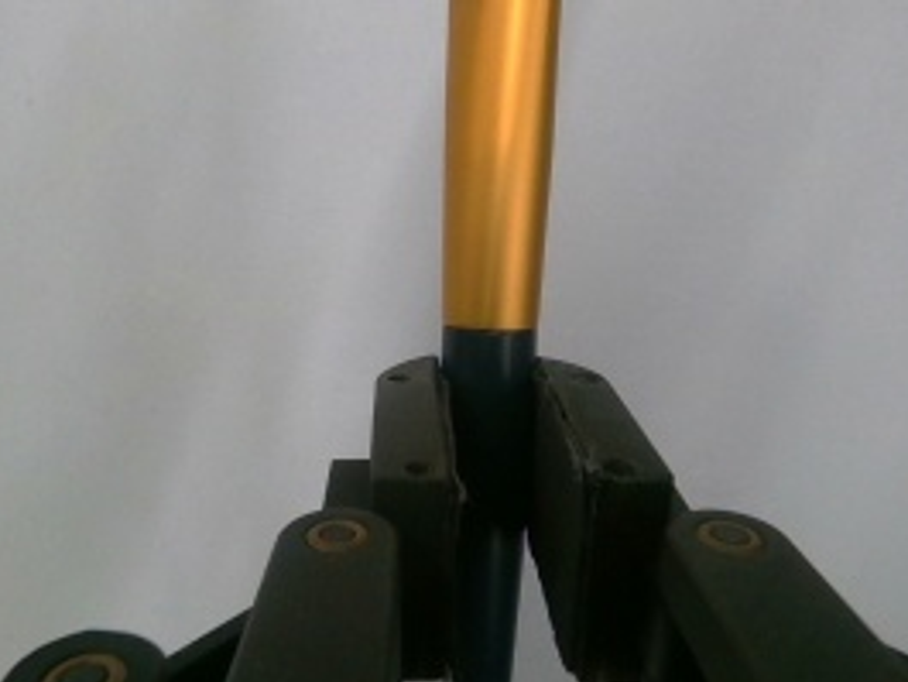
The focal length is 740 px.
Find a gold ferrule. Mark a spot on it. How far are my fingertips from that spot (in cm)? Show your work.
Where the fingertips would meet: at (478, 453), depth ≈ 11.2 cm
Gold ferrule: at (505, 221), depth ≈ 8.4 cm
Ahead = object depth - fingertip depth = 8.4 - 11.2 = -2.8 cm
Right of the fingertips ≈ 0.0 cm
Down from the fingertips ≈ -2.8 cm
Total distance = √(ahead² + right² + down²) = √((-2.8)² + 0.0² + (-2.8)²) = 4.0 cm
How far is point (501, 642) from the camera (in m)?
0.11
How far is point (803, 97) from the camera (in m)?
0.17
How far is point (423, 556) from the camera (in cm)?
7.7
